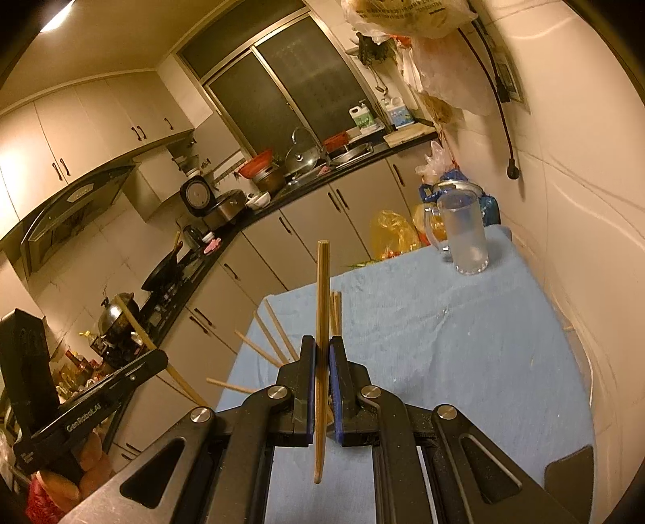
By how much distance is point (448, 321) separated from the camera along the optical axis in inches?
15.04

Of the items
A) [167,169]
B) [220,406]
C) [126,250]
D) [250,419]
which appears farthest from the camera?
[167,169]

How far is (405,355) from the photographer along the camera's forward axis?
383 mm

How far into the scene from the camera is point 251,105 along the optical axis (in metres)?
1.62

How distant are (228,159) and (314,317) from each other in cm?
185.8

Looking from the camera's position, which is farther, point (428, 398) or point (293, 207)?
point (293, 207)

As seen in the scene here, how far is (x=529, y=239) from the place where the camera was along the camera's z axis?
0.51 m

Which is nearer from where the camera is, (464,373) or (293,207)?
(464,373)

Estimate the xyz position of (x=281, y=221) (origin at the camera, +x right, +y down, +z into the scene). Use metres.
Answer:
(-0.239, -0.371, 1.599)

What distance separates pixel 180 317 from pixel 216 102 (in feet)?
5.84

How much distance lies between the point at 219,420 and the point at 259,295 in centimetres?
166.1

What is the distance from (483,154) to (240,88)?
6.194ft

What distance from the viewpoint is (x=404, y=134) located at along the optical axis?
3.986 ft

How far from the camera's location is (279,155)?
6.171ft

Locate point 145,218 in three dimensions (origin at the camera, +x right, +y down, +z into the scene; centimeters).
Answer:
(-127.7, -43.6, 146.8)

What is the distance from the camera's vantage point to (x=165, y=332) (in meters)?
0.97

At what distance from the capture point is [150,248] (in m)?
1.49

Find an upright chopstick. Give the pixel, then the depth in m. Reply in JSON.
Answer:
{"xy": [323, 306], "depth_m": 0.110}
